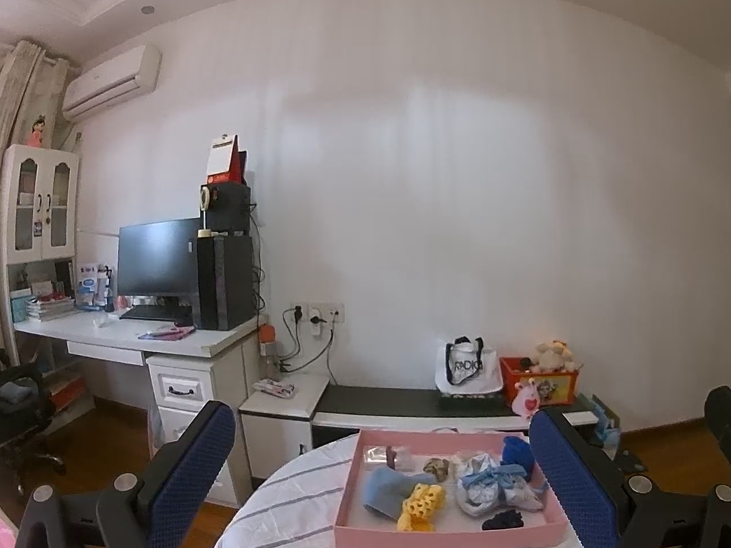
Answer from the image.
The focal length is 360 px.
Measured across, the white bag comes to 30.0 centimetres.
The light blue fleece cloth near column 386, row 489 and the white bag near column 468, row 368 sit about 119.1 centimetres from each other.
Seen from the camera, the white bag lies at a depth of 160.3 centimetres.
